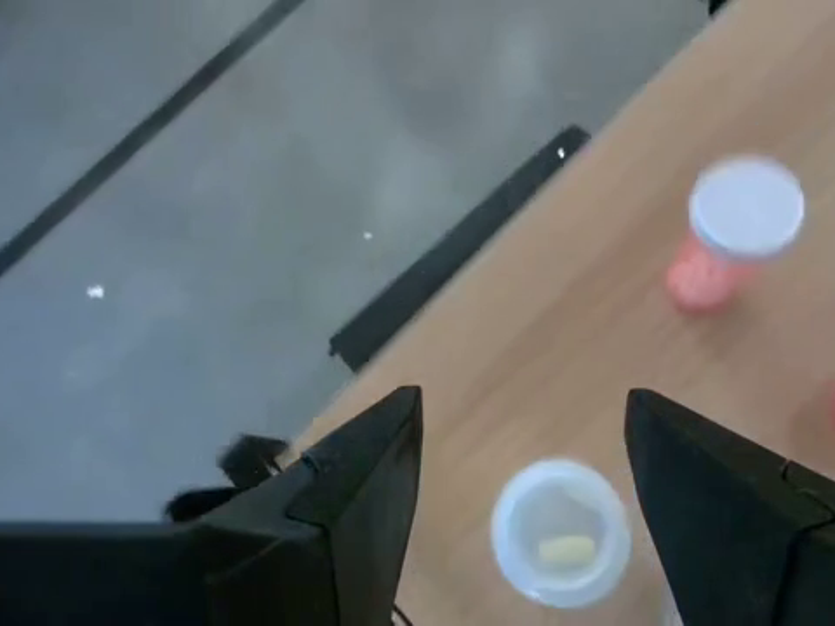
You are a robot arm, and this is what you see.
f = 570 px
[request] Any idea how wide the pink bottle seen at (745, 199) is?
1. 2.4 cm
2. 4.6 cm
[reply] 1.
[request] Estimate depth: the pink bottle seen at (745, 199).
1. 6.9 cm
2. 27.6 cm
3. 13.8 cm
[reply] 3.
